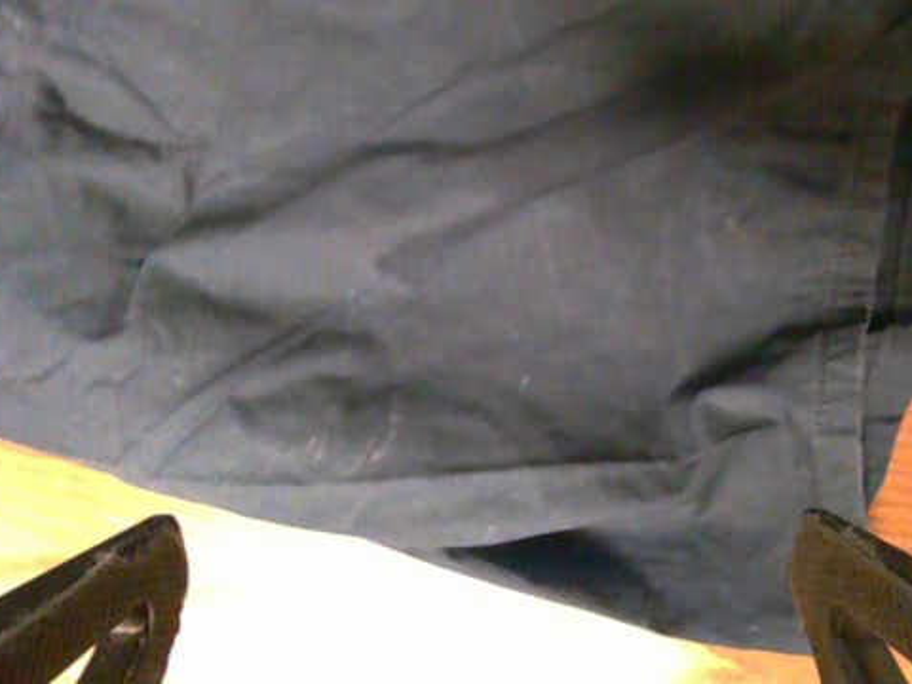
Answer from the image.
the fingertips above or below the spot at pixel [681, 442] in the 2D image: below
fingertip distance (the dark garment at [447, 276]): 15.4 centimetres
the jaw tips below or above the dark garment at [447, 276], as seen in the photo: below
